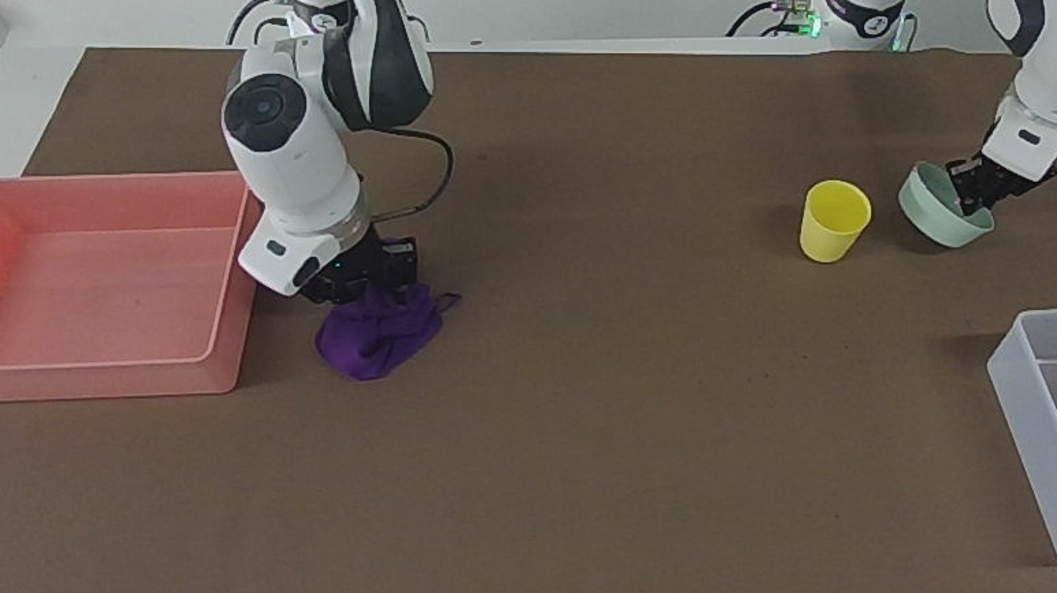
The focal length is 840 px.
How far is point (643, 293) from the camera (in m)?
1.01
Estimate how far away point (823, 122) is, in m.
1.17
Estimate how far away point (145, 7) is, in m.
1.91
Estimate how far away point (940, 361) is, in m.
0.96
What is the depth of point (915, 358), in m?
0.96
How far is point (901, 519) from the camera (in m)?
0.86
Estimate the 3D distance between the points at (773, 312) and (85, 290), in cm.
81.0
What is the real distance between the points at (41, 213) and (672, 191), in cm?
77.1
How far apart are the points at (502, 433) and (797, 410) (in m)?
0.32
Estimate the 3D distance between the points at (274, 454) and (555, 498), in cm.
30.0
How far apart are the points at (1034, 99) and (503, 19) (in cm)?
136.0
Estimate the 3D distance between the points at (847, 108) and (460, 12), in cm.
107.6
